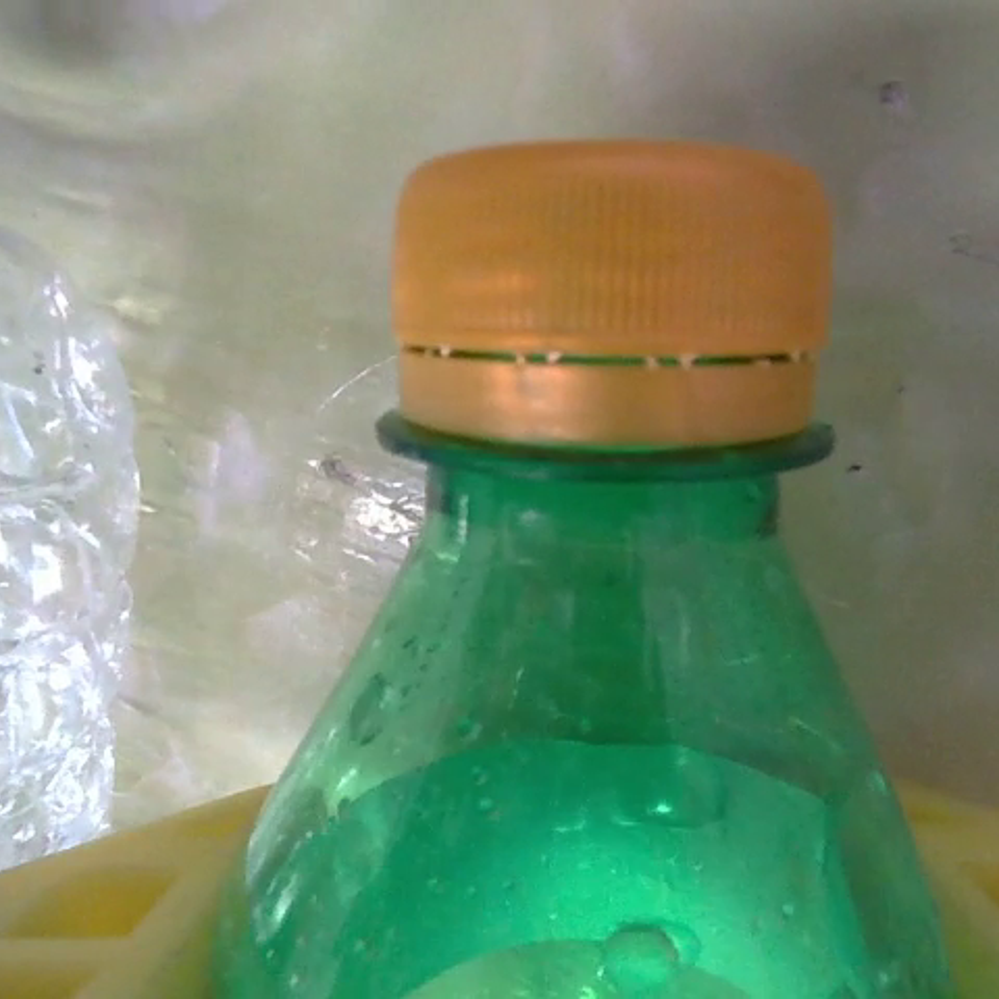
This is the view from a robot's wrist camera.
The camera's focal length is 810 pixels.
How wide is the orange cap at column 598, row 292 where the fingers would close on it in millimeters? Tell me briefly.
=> About 23 mm, judging by the image.
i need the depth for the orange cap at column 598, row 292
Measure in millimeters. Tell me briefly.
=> Somewhere near 61 mm.
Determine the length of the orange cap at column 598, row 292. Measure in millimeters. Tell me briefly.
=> Roughly 38 mm at its longest.
